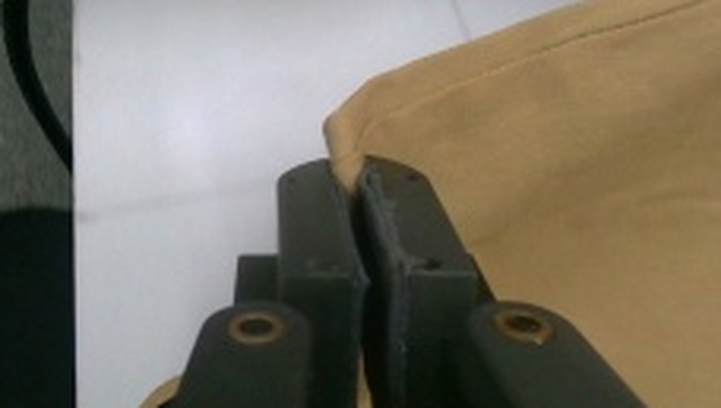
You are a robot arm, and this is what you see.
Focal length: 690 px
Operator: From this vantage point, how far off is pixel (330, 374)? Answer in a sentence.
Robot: Its depth is about 8.1 centimetres.
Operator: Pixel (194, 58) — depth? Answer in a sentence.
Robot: I'd estimate 18.2 centimetres.
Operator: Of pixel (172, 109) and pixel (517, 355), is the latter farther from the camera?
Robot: No
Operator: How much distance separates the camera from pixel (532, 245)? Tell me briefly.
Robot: Somewhere near 16.9 centimetres.
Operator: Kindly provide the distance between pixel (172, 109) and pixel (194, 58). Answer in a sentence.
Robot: I get 1.7 centimetres.
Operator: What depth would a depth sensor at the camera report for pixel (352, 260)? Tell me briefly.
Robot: Maybe 8.3 centimetres.
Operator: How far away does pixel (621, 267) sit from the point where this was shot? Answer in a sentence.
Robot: It's roughly 17.0 centimetres from the lens.
